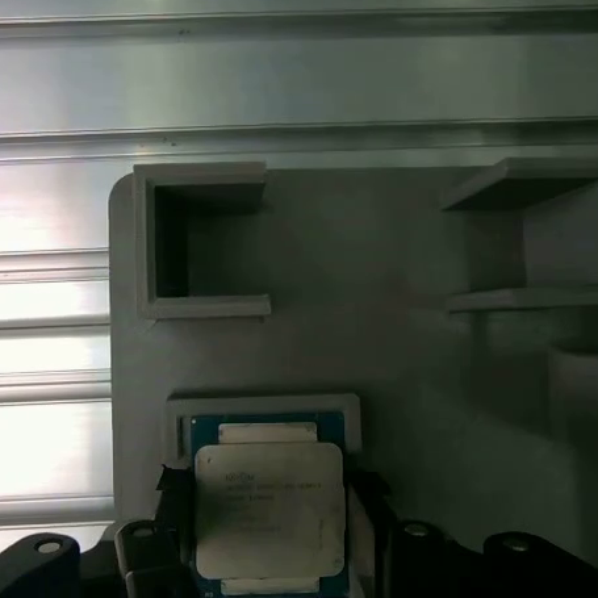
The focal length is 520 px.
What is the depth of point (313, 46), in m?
0.178
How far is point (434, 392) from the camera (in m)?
0.166
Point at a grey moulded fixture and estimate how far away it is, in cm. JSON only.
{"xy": [547, 220], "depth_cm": 15.5}
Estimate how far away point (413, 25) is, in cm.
18.0
